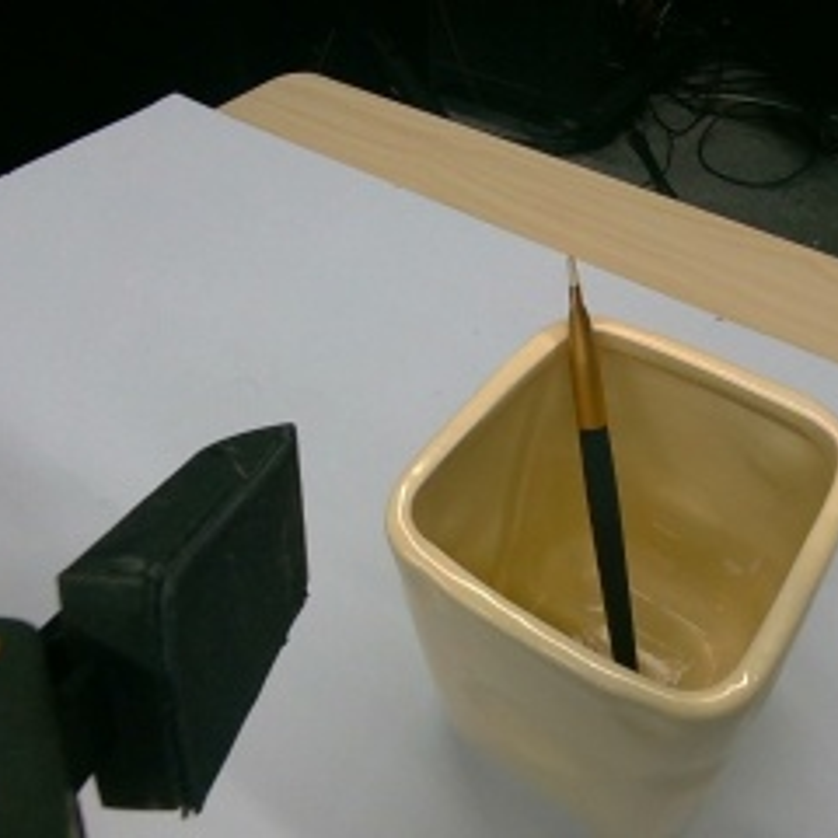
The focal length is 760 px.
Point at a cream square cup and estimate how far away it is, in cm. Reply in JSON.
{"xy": [734, 455], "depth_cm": 19.2}
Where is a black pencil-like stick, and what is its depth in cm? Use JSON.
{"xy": [602, 490], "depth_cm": 18.9}
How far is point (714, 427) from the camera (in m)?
0.189
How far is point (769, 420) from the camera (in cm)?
17.6
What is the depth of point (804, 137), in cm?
169.4
